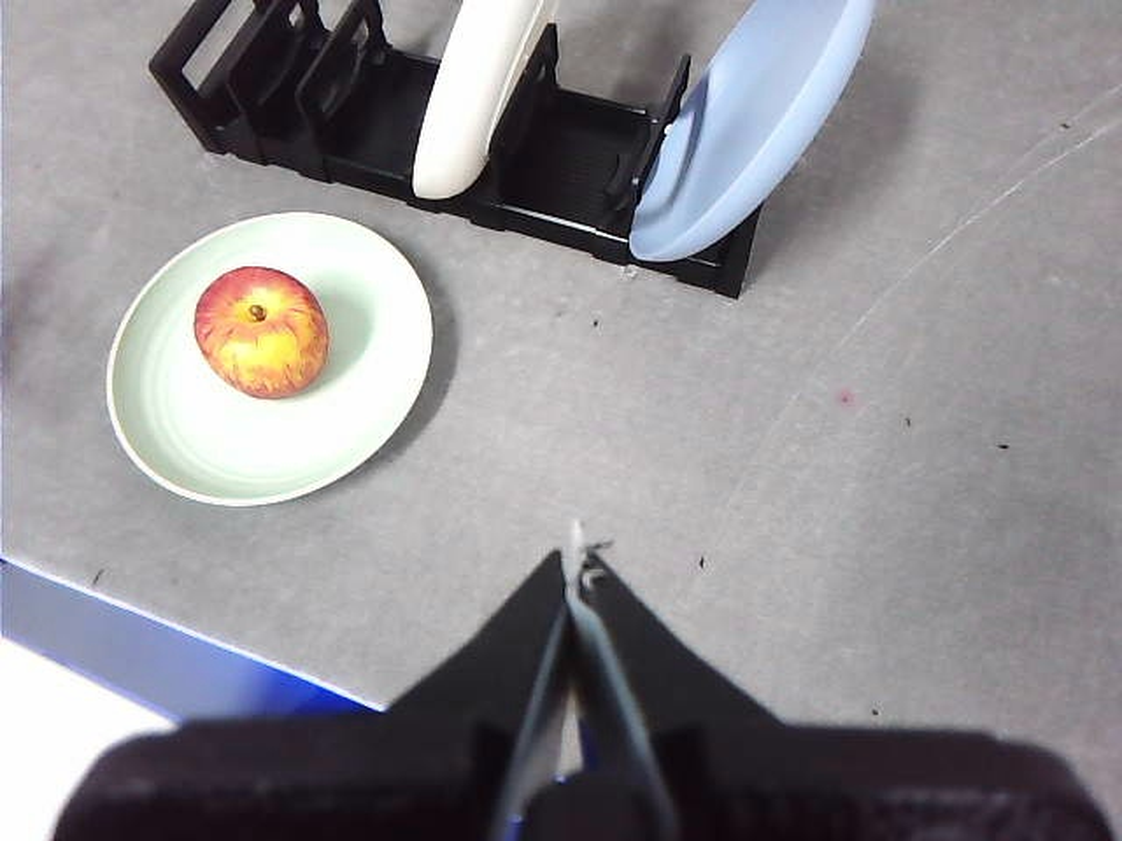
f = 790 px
**Question:** Claim one: the cream-white plate at 216,445 is longer than the apple at 263,340. Claim two: the cream-white plate at 216,445 is shorter than the apple at 263,340. Which one can be rejected, claim one or claim two?
a. claim one
b. claim two
**Answer:** b

**Question:** Sweeping your eyes across from the right edge, would the apple at 263,340 be seen after or before the midpoint?
a. after
b. before
**Answer:** a

**Question:** Which would take less wrapping paper to cover completely, the cream-white plate at 216,445 or the apple at 263,340?
a. the cream-white plate
b. the apple
**Answer:** b

**Question:** If the camera turned away from the cream-white plate at 216,445 by mistake, from which edge of the view would the cream-white plate at 216,445 leave, right or left?
a. left
b. right
**Answer:** a

